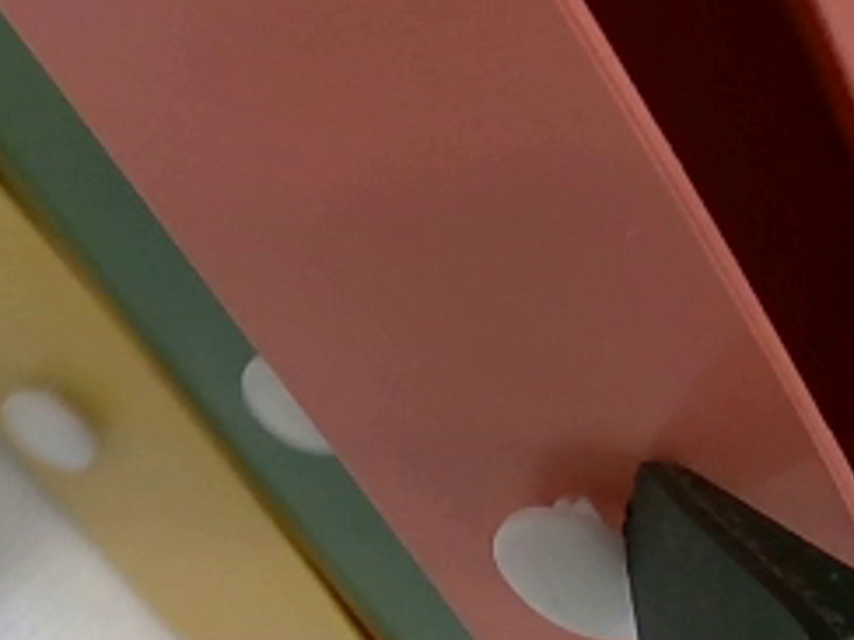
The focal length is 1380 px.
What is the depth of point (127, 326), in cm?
24.8
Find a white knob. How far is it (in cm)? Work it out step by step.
Pixel: (47, 428)
Edges: (12, 393), (86, 467)
Size in pixels = √((86 - 12)² + (467 - 393)²) = 105 px
Actual size ≈ 2.1 cm
Depth = focal length × actual size / size in pixels = 1380 × 2.1 / 105 = 27.6 cm
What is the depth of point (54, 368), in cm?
26.9
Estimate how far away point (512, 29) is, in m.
0.12
